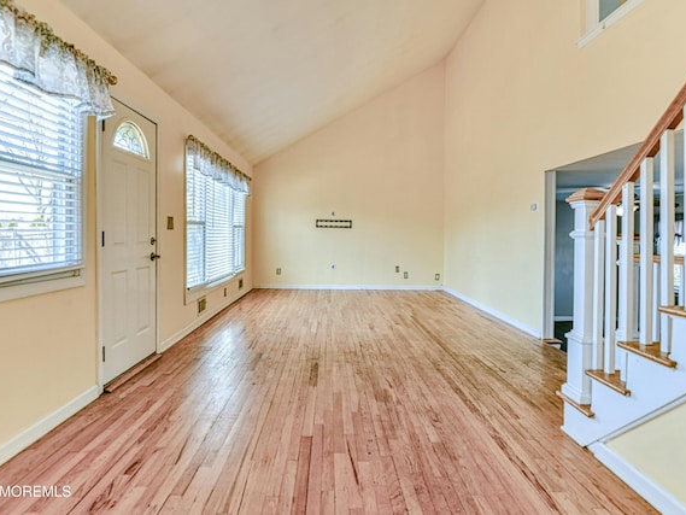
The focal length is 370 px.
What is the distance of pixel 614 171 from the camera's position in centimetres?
387

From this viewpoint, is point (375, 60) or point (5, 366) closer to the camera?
point (5, 366)

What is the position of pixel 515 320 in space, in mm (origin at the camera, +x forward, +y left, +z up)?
(4391, -2050, -748)

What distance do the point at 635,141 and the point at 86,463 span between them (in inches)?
154

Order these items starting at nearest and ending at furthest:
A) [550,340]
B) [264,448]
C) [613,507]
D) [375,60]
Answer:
[613,507] → [264,448] → [550,340] → [375,60]

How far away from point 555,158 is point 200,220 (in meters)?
3.88

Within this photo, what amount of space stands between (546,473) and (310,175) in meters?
6.29

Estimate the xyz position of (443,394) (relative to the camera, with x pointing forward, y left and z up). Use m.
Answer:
(2.46, -0.67, -0.92)

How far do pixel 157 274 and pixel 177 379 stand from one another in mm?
1022

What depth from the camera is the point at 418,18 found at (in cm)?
468

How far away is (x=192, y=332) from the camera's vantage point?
12.8 ft

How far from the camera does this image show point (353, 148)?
7.19 meters

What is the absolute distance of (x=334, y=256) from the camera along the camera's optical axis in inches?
286

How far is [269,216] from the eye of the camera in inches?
283

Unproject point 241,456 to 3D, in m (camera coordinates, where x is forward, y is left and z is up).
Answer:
(1.74, 0.49, -0.95)

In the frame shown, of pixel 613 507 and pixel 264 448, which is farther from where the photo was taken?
pixel 264 448

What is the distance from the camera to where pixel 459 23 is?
5.63 meters

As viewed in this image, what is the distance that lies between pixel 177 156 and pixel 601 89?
3.81 m

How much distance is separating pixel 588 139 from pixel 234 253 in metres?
4.86

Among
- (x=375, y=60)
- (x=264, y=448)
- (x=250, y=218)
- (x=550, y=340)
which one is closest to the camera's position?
(x=264, y=448)

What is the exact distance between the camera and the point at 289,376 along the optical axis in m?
2.75

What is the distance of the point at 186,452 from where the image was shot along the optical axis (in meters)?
1.76

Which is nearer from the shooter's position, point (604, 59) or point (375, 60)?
point (604, 59)
